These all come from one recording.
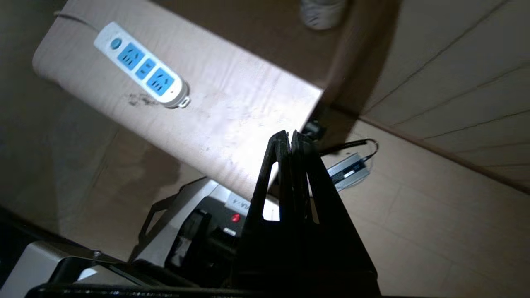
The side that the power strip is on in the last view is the left.
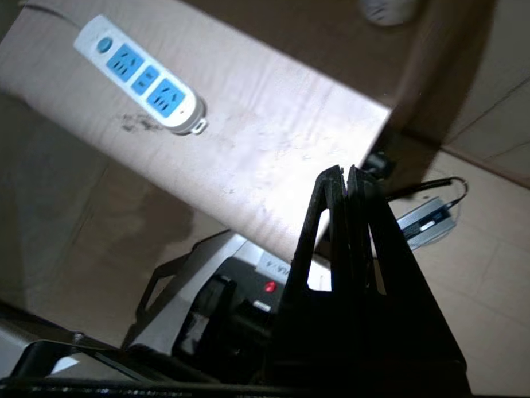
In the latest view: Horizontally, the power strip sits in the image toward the left.
